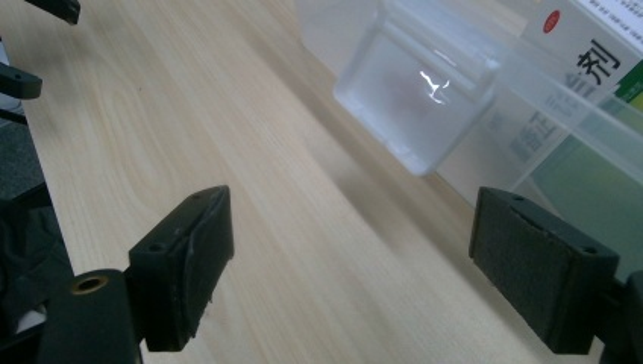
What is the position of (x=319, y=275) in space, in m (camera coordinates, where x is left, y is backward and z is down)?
(0.001, -0.184, 0.052)

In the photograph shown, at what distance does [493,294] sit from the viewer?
0.17m

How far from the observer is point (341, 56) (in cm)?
23.3

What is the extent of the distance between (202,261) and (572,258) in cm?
7.8

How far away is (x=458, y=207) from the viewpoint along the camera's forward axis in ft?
0.64

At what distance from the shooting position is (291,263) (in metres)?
0.19

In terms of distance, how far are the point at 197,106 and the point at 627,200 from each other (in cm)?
24.7

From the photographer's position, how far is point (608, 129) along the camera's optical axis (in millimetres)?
103

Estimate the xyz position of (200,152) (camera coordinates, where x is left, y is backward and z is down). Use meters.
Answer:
(0.083, -0.228, -0.020)

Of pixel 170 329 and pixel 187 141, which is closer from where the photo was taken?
pixel 170 329

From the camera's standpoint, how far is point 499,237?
0.09m

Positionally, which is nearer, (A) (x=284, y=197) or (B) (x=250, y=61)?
(A) (x=284, y=197)

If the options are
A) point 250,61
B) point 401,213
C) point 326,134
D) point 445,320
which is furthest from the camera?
point 250,61

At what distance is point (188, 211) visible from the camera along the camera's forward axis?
0.265 feet

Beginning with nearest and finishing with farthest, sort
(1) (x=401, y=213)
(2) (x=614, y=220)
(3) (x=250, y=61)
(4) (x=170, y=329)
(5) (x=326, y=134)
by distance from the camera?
(4) (x=170, y=329)
(2) (x=614, y=220)
(1) (x=401, y=213)
(5) (x=326, y=134)
(3) (x=250, y=61)

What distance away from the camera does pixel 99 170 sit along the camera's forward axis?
22.7 cm

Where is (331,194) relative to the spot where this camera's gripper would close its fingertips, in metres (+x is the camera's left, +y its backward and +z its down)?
(0.002, -0.093, 0.002)

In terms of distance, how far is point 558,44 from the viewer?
0.14 metres

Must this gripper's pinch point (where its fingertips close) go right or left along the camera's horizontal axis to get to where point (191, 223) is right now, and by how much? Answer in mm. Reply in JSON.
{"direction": "left", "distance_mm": 38}

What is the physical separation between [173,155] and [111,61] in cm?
12.0

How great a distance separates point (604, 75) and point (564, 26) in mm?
27

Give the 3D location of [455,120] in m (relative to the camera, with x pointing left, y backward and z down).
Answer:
(-0.055, -0.135, -0.025)

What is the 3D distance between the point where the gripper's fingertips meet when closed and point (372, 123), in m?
0.06

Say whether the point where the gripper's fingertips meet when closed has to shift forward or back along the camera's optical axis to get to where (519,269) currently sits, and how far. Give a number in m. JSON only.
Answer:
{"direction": "back", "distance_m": 0.033}

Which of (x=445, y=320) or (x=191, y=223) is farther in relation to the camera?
(x=445, y=320)

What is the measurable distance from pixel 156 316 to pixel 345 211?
0.14 meters

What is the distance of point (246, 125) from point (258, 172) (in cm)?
4.0
